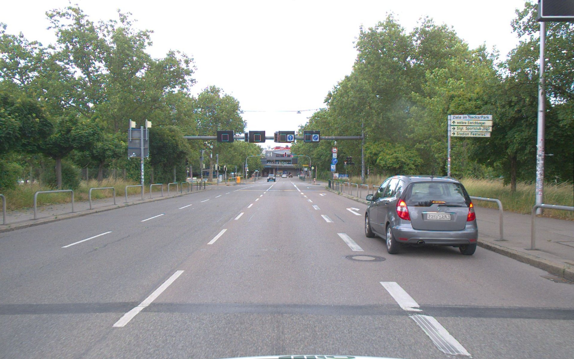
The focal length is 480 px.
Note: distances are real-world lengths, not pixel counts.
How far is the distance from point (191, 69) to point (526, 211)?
31.2 m

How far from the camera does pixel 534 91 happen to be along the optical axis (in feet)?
56.5

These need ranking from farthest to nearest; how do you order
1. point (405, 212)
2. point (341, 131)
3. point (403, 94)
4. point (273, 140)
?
point (341, 131)
point (273, 140)
point (403, 94)
point (405, 212)

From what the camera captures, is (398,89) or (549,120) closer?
(549,120)

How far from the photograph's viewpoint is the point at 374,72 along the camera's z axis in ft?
156

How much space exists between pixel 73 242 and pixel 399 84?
39668 millimetres

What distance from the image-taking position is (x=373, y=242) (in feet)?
36.9

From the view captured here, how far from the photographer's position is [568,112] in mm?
16243

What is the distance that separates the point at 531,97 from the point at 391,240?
1014cm

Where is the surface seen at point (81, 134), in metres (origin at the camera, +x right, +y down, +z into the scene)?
(-11.04, -2.12, 25.31)

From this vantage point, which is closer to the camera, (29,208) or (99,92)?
(29,208)

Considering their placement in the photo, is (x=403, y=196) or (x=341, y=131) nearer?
(x=403, y=196)

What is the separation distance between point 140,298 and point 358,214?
13527 mm

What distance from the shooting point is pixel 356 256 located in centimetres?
925

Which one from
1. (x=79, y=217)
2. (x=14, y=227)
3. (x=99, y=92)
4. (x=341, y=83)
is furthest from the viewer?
(x=341, y=83)

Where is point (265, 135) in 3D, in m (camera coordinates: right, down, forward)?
(-2.98, -4.41, 53.94)

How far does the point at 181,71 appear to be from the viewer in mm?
39909

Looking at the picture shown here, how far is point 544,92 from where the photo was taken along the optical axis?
16294 millimetres

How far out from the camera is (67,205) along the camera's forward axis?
901 inches

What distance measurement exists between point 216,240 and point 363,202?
17130 mm

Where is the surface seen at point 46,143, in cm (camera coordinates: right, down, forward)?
(-1296, -166, 2553)

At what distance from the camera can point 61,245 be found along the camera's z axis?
11.0 m

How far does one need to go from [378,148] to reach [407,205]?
36.5m
